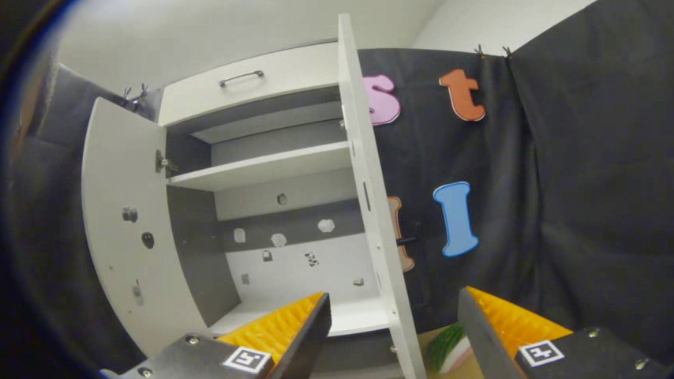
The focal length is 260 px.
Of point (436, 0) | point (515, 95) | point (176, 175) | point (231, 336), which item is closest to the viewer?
point (231, 336)

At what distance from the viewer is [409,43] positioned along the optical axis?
2369 millimetres

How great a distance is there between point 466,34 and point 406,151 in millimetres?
1332

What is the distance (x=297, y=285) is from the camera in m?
0.794

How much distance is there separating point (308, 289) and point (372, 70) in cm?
95.8

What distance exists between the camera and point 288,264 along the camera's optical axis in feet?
2.630

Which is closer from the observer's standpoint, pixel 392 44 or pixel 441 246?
pixel 441 246

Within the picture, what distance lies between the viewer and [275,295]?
30.93 inches

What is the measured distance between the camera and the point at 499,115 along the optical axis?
0.890m

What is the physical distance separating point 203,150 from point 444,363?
1061 millimetres

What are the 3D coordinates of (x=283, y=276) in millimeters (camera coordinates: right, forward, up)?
(-190, 796, -328)

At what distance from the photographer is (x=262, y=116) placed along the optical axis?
26.01 inches

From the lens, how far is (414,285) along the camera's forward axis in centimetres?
84.6

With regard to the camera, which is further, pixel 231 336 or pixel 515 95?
pixel 515 95

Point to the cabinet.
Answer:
(270, 168)

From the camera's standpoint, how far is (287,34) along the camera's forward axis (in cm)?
196.8

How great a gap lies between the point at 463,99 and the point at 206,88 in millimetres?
946

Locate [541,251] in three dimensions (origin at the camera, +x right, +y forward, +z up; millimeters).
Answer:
(907, 832, -330)
